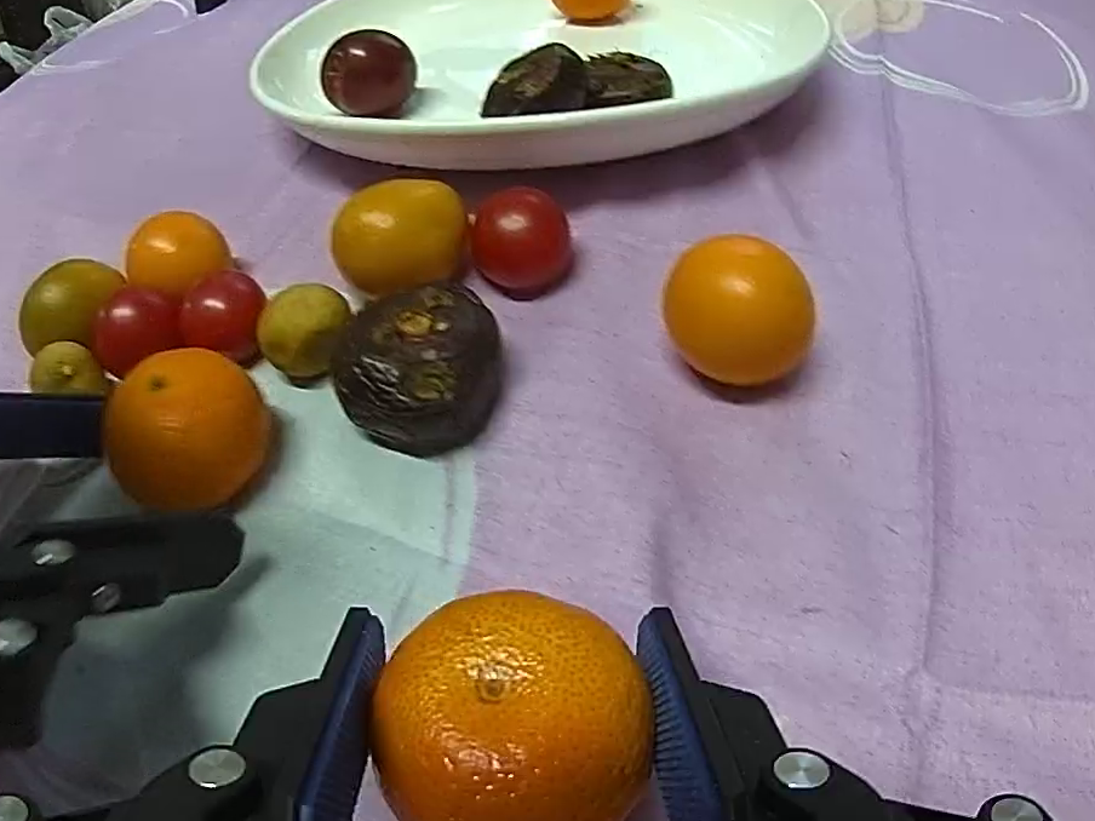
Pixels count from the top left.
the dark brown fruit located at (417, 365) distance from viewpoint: 173 mm
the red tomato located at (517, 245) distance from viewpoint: 206 mm
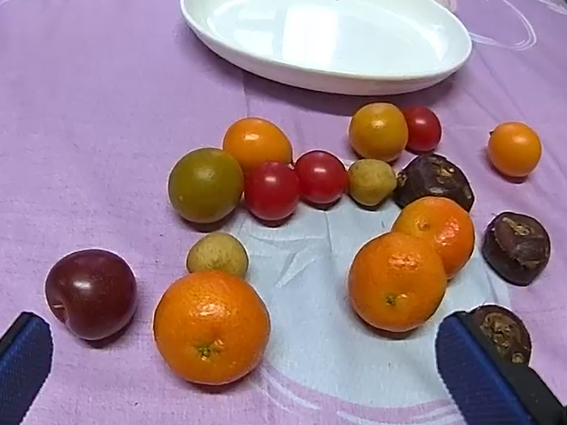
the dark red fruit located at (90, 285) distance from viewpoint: 178 mm
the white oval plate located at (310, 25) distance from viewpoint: 411 mm
